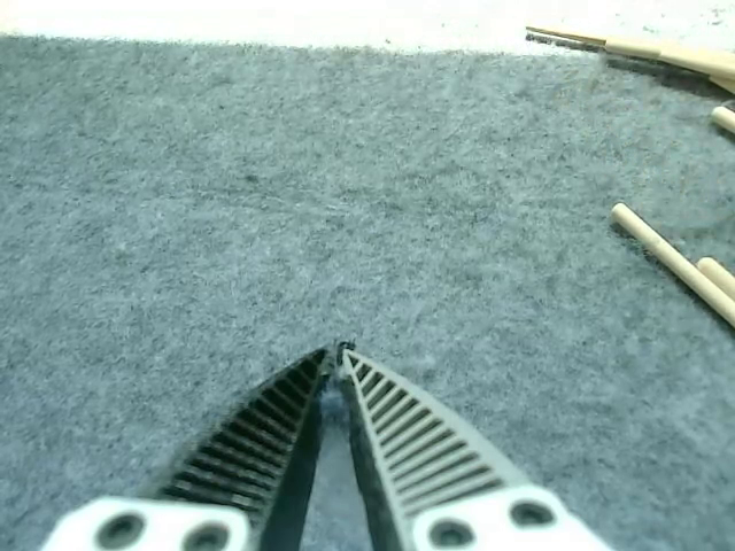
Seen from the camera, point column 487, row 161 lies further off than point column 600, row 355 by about 4.0 centimetres.
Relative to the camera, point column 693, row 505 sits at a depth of 14.4 centimetres.
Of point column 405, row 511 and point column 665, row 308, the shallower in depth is point column 405, row 511.
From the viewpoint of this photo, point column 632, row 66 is 21.4 centimetres away.
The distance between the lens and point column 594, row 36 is 21.9 centimetres.
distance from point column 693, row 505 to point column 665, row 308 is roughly 5.9 centimetres
